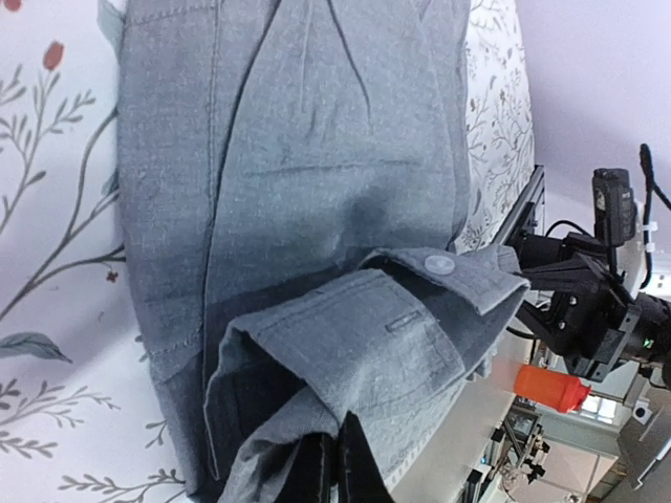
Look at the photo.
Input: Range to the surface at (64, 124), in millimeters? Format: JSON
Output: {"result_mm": 83}
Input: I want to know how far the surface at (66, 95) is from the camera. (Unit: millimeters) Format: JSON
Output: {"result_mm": 82}
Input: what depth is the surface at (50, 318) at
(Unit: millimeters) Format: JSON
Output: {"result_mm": 89}
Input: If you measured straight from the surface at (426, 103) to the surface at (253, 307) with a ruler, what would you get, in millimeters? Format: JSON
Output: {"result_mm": 169}
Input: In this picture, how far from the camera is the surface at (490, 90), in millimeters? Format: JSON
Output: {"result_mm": 315}
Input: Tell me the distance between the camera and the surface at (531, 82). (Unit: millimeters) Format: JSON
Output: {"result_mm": 462}
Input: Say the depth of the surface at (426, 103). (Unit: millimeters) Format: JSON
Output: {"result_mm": 217}
